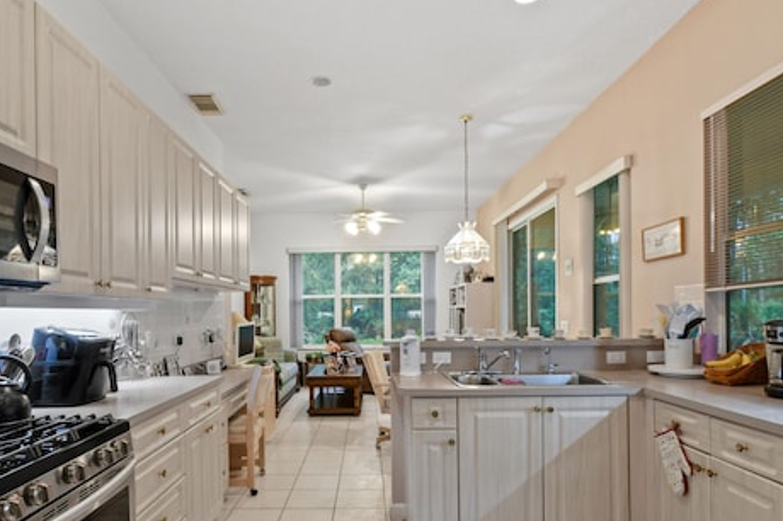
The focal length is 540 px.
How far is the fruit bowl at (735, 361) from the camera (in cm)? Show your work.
Edges: (704, 365), (767, 365)
True span ≈ 28.5 cm
Span in the image = 767 - 704 = 63 px
Distance = focal length · true span / span in the image = 540 · 28.5 / 63 = 244.3 cm
